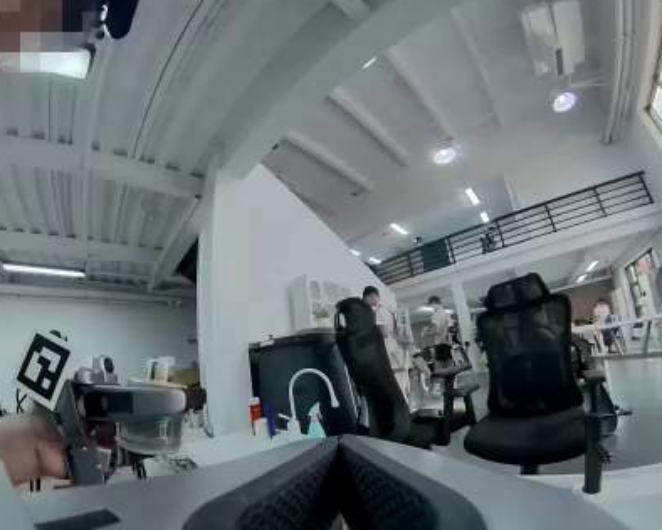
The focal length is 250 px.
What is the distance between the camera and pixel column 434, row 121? 5.34 metres
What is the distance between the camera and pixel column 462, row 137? 5.58 metres
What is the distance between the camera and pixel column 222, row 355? 1.53 metres
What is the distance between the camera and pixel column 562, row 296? 1.01 metres
